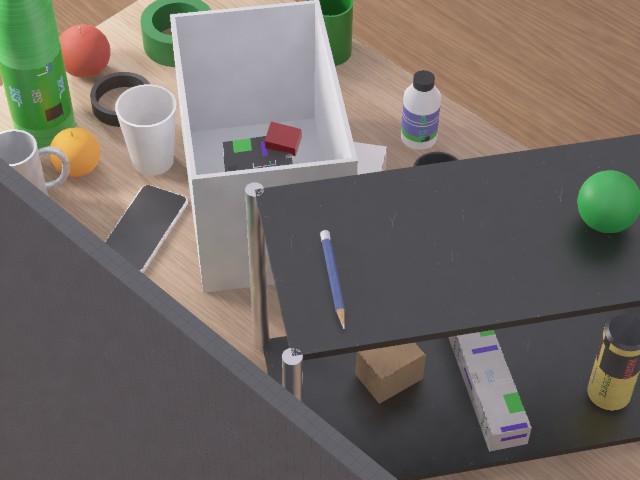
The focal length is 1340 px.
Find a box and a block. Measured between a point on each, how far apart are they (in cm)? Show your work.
Box: at (390, 369), depth ~ 160.0 cm
Block: at (283, 138), depth ~ 168.8 cm
Gap across the image ~ 31.2 cm
Depth gap = 168.8 - 160.0 = 8.8 cm
Straight-line distance = sqrt(gap across the image**2 + depth gap**2) = sqrt(31.2**2 + 8.8**2) = 32.4 cm
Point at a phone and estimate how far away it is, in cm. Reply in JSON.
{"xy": [146, 225], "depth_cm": 181.5}
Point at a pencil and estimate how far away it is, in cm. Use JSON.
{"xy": [333, 276], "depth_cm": 138.4}
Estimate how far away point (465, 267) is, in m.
1.41
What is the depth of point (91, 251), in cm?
123.6
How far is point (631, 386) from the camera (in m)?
1.59
